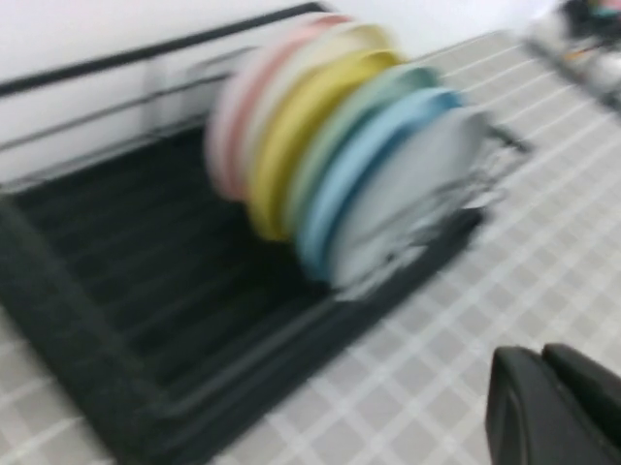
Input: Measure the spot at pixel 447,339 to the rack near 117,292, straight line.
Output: around 281 mm
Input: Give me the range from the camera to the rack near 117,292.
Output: around 468 mm
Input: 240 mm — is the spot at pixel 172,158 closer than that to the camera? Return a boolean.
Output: false
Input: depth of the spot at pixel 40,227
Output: around 493 mm
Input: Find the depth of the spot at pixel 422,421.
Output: around 458 mm
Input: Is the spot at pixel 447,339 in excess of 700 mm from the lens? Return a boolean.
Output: false
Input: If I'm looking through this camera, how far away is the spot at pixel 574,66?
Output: around 1041 mm
